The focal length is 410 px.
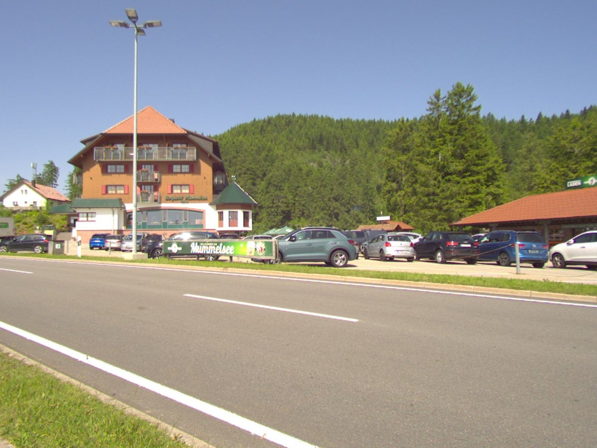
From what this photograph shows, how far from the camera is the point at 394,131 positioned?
6510 cm

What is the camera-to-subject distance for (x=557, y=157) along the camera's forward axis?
205 feet

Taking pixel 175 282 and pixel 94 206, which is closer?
pixel 175 282

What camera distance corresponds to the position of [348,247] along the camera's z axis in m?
16.3

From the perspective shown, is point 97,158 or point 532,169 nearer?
point 97,158

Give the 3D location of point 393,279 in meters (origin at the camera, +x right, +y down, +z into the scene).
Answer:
(2.21, 1.28, 10.08)

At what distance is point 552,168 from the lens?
59.0 meters

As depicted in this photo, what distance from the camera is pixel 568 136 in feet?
197

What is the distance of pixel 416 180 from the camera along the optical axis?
200ft

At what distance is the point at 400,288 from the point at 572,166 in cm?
6141

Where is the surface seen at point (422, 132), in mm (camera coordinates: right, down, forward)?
(18980, -13646, 65702)

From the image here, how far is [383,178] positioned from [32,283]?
60230mm

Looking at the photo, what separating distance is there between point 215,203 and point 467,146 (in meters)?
33.4

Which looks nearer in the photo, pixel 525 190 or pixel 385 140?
pixel 385 140

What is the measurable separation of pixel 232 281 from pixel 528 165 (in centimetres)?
7411

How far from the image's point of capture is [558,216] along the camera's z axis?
3721 cm

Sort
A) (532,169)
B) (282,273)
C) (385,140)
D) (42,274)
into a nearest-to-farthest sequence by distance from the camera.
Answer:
1. (282,273)
2. (42,274)
3. (385,140)
4. (532,169)

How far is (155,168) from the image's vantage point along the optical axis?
56.9 m

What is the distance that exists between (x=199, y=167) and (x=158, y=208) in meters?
8.05

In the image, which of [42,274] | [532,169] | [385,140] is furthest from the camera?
[532,169]

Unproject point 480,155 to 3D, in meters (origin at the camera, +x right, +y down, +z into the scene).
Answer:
(22.78, -8.37, 54.38)

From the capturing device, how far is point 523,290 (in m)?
8.48

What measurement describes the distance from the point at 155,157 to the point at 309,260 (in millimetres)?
45419
